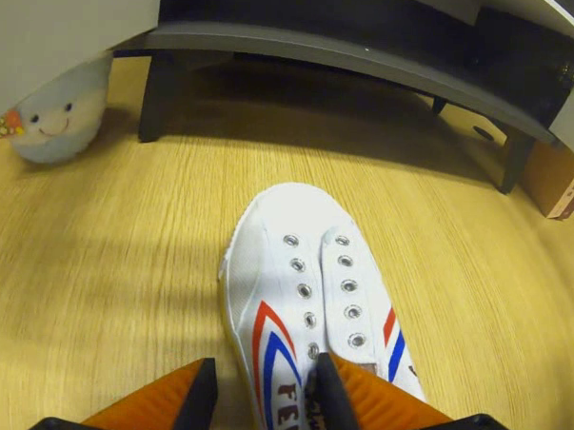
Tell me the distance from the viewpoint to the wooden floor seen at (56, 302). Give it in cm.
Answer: 15.9 centimeters.
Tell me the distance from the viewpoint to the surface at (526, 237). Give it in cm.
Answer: 34.2 centimeters.
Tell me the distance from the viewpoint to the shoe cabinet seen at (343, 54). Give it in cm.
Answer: 23.0 centimeters.
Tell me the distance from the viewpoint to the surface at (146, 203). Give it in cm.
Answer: 23.8 centimeters.
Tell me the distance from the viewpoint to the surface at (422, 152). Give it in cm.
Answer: 41.3 centimeters.
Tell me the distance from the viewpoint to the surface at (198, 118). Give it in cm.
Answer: 35.2 centimeters.
